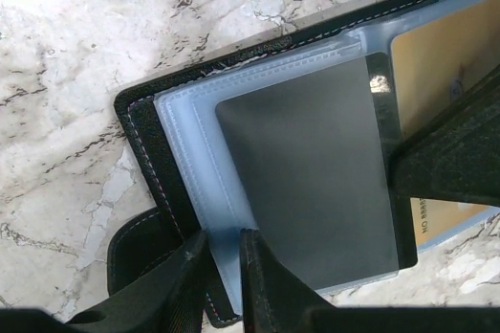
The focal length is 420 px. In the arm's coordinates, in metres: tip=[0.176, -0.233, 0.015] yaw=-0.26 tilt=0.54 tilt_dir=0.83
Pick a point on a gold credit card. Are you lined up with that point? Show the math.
Gold credit card: at (452, 49)
Going straight down, the gripper lands at: (223, 237)
Gap right in the image ~ 0.079 m
Gap up in the image ~ 0.064 m
Image right, in the arm's axes = (cos(yaw), sin(yaw)) = (cos(-0.26), sin(-0.26)) = (0.966, -0.257)
Image up, in the arm's axes = (-sin(yaw), cos(yaw)) = (0.257, 0.966)
Move = gap right * image right + gap up * image up = 0.079 * (0.966, -0.257) + 0.064 * (0.257, 0.966) = (0.093, 0.042) m
New position = tip + move = (0.176, -0.233) + (0.093, 0.042) = (0.269, -0.191) m
Distance to move = sqrt(0.093**2 + 0.042**2) = 0.102 m
Lined up (within 0.02 m)? 0.102 >= 0.02, so no
